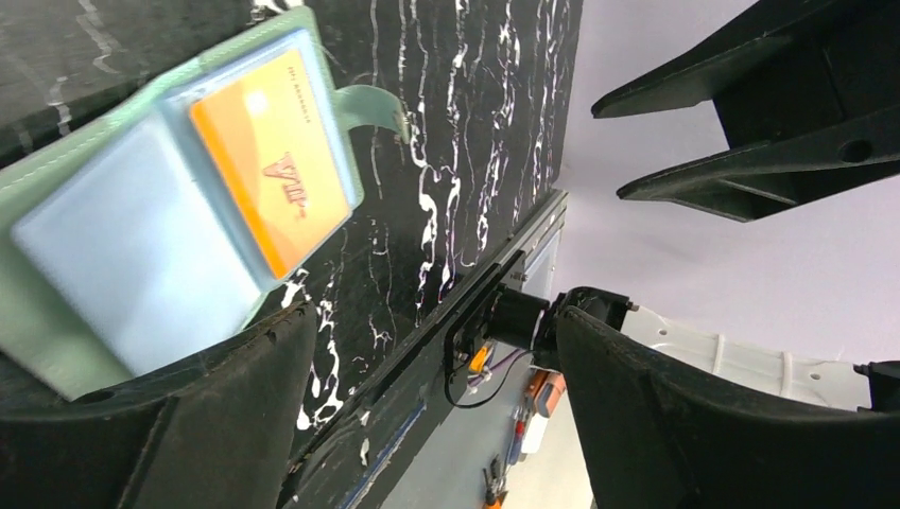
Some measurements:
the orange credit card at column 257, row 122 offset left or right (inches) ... left by 2.7
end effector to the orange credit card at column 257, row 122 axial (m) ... 0.072
